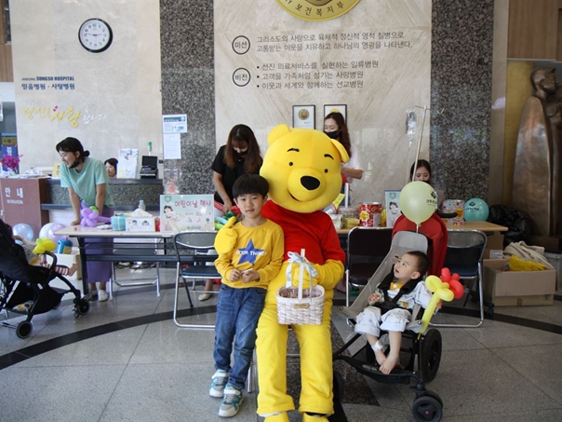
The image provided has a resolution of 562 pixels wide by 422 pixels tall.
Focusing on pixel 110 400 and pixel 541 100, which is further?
pixel 541 100

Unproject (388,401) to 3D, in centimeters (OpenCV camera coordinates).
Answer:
(59, 104, 243)

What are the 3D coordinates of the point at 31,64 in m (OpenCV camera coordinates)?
(-3.81, -2.23, 6.79)

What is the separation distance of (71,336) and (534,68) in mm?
5864

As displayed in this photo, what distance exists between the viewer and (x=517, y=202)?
528cm

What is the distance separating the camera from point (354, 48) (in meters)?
5.16

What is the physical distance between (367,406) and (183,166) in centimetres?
377

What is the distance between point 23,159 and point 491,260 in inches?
269

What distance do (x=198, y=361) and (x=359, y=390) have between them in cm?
107

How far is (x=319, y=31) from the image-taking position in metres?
5.16

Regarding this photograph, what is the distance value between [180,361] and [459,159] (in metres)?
3.95

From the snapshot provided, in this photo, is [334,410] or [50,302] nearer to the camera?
[334,410]

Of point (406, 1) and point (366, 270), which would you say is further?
point (406, 1)

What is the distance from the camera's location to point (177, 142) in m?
5.33

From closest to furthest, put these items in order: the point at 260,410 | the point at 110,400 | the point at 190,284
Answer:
the point at 260,410, the point at 110,400, the point at 190,284

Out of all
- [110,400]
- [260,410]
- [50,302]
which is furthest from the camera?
[50,302]

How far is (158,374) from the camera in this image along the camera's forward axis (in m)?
2.74

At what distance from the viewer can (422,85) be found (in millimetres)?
5177

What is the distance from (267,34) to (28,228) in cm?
387

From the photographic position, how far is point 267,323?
213cm

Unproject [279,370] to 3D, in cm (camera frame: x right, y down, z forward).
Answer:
(-1, 74, 205)

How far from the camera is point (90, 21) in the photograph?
6.64 metres

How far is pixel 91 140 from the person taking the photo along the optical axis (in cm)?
700
